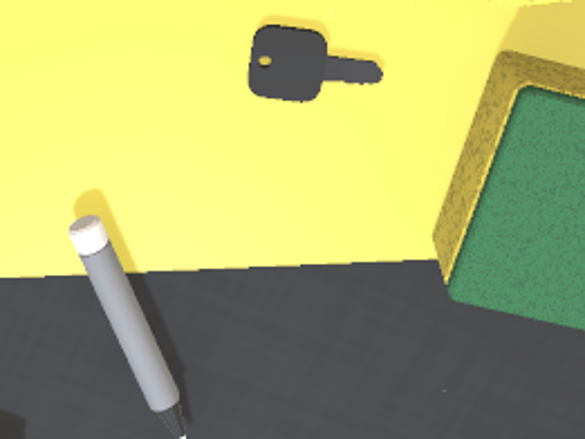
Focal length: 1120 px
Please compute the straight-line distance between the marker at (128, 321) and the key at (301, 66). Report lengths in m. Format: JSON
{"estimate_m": 0.106}

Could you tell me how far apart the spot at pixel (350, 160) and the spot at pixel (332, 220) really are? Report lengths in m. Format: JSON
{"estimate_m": 0.023}

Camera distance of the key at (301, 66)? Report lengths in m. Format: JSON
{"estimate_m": 0.351}

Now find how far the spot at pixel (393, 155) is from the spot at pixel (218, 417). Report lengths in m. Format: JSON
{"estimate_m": 0.121}

